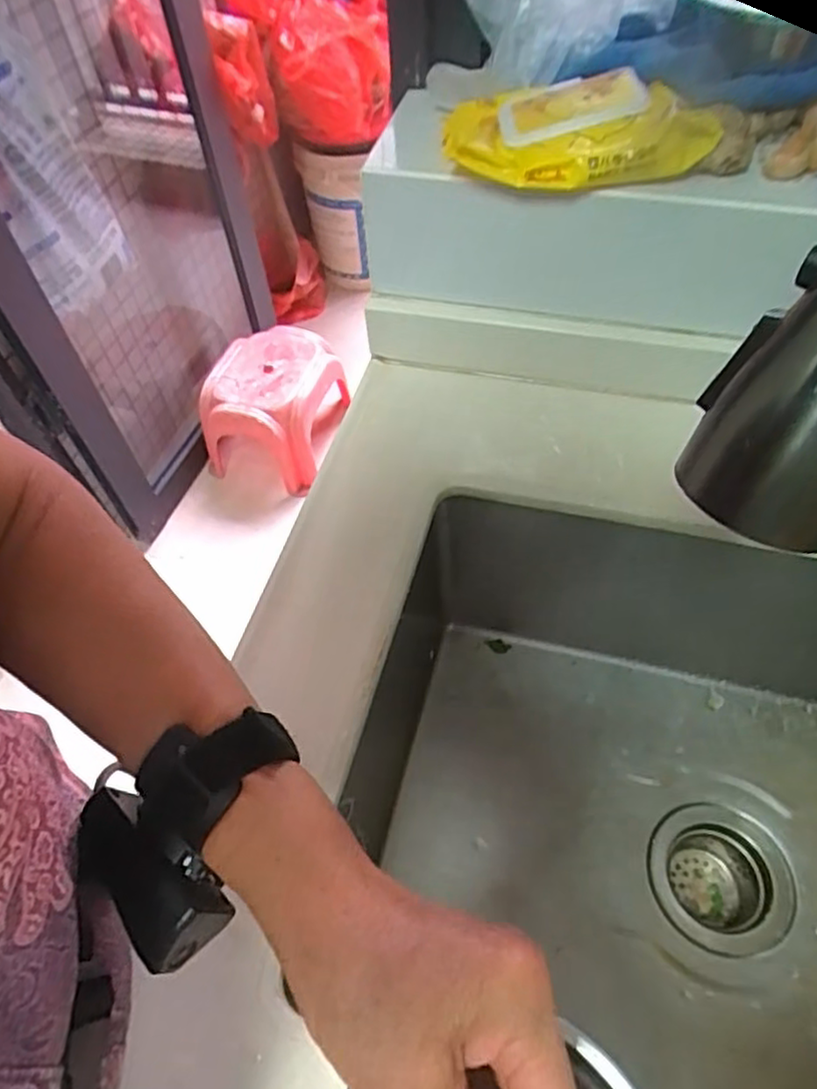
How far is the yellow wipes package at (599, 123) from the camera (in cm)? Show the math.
Edges: (443, 149), (718, 116)
Actual size ≈ 18.2 cm
Size in the image = √((718 - 443)² + (149 - 116)²) = 277 px
Focal length ≈ 680 px
Distance = focal length · actual size / size in the image = 680 · 18.2 / 277 = 44.7 cm
